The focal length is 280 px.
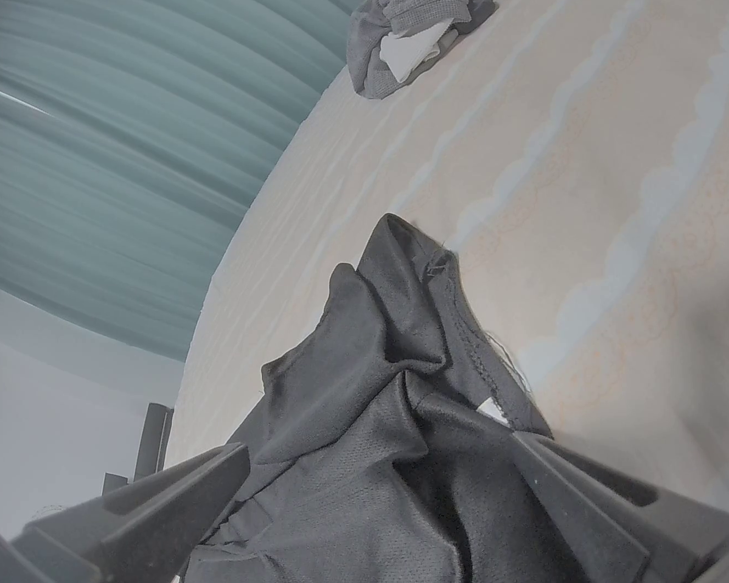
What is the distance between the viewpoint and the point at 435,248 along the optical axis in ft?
0.503

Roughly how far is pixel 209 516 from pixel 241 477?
0.063 ft

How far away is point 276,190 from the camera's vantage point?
758 millimetres

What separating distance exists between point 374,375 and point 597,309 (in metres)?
0.093

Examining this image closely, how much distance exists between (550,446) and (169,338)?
8.728 feet

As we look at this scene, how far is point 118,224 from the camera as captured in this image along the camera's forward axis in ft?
4.704

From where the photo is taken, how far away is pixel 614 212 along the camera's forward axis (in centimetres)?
8.5

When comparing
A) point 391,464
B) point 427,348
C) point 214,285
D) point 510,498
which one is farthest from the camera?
point 214,285

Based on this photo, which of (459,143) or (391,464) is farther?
(459,143)

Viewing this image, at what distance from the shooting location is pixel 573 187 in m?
0.103

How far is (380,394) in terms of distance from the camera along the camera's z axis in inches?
4.91

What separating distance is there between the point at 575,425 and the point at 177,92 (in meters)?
1.788

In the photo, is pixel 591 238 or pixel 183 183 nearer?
pixel 591 238

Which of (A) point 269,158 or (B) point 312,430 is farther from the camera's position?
(A) point 269,158

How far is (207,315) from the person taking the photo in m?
0.964

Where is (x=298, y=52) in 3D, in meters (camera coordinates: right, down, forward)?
(-0.325, -1.168, 1.144)

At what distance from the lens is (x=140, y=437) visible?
1771 millimetres

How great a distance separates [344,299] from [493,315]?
96 mm

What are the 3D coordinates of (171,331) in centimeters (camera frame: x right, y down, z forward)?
(-158.0, 31.6, 205.7)

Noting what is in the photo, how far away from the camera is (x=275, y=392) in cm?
21.3

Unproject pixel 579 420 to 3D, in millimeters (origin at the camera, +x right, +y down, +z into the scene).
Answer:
(69, 41, 72)

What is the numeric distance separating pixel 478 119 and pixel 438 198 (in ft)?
0.221

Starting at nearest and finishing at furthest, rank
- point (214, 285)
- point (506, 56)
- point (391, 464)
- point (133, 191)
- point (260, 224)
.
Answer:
point (391, 464), point (506, 56), point (260, 224), point (214, 285), point (133, 191)
